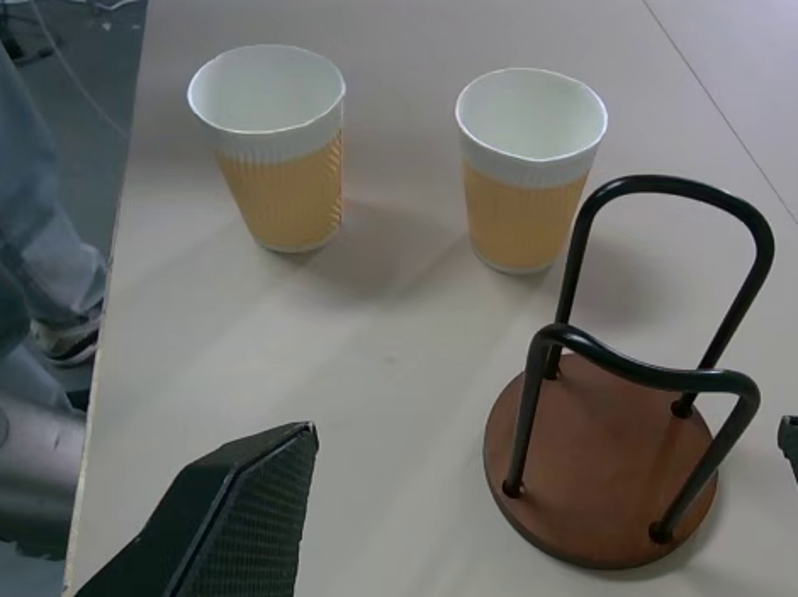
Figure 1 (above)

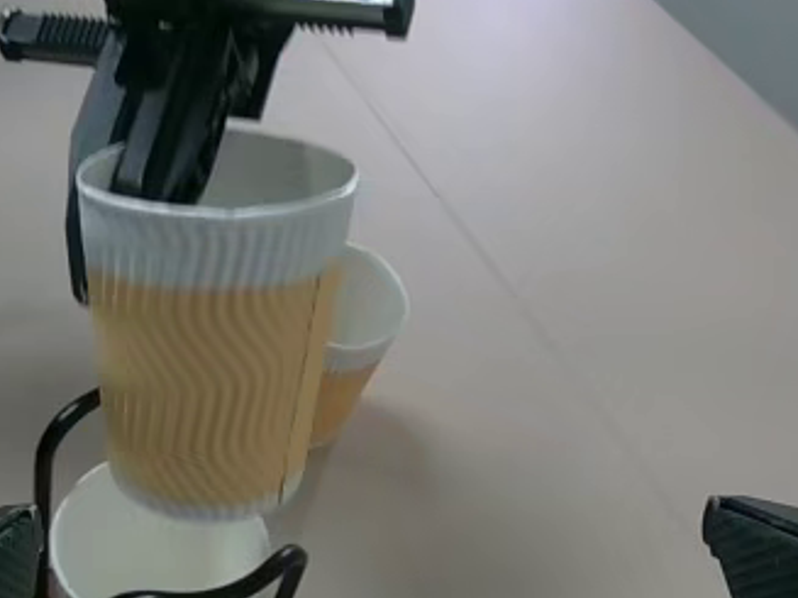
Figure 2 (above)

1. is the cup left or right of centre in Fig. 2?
left
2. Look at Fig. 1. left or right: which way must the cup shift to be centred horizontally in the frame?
right
